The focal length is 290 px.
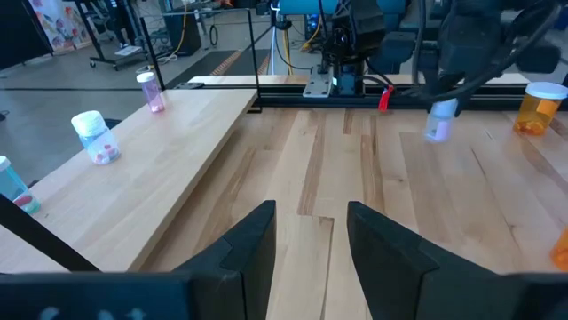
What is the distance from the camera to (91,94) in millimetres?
3088

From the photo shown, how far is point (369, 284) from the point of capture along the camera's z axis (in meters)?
0.083

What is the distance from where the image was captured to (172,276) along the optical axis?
3.5 centimetres

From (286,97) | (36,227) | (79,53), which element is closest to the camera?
(36,227)

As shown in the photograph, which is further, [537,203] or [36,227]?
[537,203]

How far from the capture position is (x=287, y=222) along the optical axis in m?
0.320

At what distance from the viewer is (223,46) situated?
13.126 feet

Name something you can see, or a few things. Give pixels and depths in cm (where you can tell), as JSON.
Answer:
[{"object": "clear bottle", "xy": [94, 136]}, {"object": "pale bottle", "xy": [440, 120], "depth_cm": 39.8}, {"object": "pink bottle", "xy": [152, 92], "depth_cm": 46.9}, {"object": "wooden table", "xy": [497, 204], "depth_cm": 31.3}, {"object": "orange bottle", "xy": [540, 108], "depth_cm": 40.0}, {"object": "blue bottle", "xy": [11, 185], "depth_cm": 28.6}]

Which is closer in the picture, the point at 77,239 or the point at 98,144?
the point at 77,239

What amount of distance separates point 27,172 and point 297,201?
240.1 centimetres

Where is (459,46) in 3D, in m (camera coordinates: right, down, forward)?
(0.178, -0.119, 0.292)

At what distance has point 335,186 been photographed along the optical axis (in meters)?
0.362

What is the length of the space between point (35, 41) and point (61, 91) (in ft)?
4.321

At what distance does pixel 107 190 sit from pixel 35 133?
288.8cm

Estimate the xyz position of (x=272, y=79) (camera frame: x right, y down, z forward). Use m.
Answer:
(-0.031, -0.189, 0.654)

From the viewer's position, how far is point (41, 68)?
403.8cm

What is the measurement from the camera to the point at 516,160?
0.373 meters

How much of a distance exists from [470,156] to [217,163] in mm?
353
